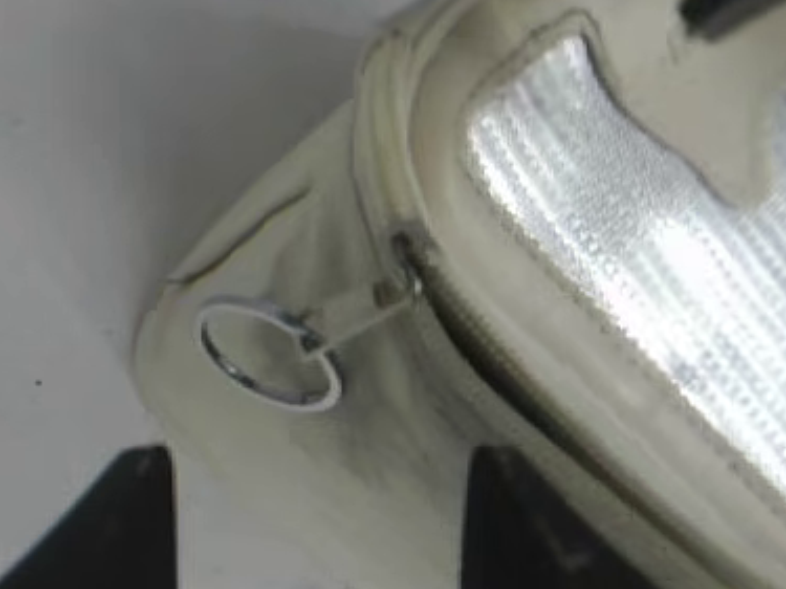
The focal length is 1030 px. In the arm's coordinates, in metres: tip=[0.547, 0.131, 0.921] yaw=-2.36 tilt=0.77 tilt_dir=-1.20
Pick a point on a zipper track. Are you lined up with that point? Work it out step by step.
Zipper track: pixel (510, 384)
Spot straight below the gripper: (82, 568)
Gap right in the picture ≈ 0.040 m
Gap up in the picture ≈ 0.026 m
Picture right, in the arm's axes = (cos(yaw), sin(yaw)) = (cos(-2.36), sin(-2.36)) = (-0.710, -0.704)
Picture up, in the arm's axes = (-sin(yaw), cos(yaw)) = (0.704, -0.710)
Move = gap right * picture right + gap up * picture up = 0.040 * (-0.710, -0.704) + 0.026 * (0.704, -0.710) = (-0.010, -0.047) m
Target = tip + move = (0.547, 0.131) + (-0.010, -0.047) = (0.537, 0.084) m
Distance to move = sqrt((-0.010)^2 + (-0.047)^2) = 0.048 m
Lined up (within 0.02 m)? 0.048 >= 0.02, so no
